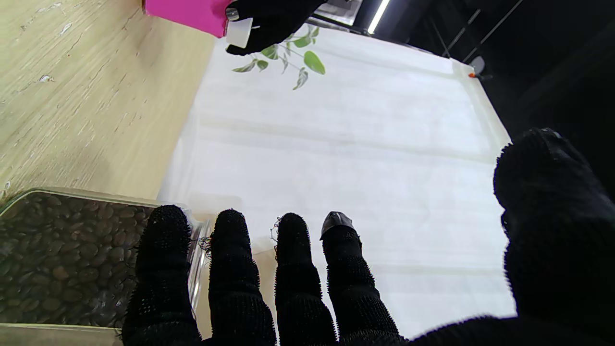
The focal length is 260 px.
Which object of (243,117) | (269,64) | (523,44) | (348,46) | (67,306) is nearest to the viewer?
(67,306)

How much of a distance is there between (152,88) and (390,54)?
3.361 feet

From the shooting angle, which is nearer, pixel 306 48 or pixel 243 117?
pixel 243 117

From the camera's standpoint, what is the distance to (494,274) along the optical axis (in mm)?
665

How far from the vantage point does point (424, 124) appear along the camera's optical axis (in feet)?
3.01

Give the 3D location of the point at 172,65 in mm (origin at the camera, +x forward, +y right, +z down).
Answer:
(489, -244, -200)

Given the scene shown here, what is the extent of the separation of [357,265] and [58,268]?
0.637 ft

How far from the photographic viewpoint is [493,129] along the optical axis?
1.01 meters

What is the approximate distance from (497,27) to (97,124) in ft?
11.60

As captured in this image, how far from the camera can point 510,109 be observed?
240.6 centimetres

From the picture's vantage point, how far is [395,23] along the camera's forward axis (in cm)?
362.5

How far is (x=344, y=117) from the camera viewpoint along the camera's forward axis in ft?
2.77

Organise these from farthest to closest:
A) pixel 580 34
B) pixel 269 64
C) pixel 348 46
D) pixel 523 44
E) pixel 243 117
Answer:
pixel 523 44 > pixel 580 34 > pixel 348 46 > pixel 269 64 > pixel 243 117

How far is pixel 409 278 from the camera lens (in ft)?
2.01

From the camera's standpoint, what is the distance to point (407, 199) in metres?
0.72

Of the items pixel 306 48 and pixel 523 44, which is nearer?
pixel 306 48

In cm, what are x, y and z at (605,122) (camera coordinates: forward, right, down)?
(182.6, 215.7, -36.0)

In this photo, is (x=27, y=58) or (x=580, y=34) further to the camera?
(x=580, y=34)

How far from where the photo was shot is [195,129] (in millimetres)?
700

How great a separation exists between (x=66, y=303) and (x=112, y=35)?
10.35 inches

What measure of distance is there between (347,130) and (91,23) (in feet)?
2.18

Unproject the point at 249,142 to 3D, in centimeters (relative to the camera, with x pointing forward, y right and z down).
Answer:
(71.7, -14.6, -8.3)

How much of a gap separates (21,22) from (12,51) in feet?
0.07
